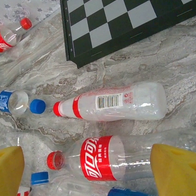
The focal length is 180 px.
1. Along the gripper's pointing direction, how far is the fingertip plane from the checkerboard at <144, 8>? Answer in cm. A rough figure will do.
Roughly 26cm ahead of the tips.
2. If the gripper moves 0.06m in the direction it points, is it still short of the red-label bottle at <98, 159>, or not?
yes
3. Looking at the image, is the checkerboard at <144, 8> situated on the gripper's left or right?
For the checkerboard at <144, 8>, it's right.
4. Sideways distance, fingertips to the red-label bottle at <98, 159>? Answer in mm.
It's 17mm right.
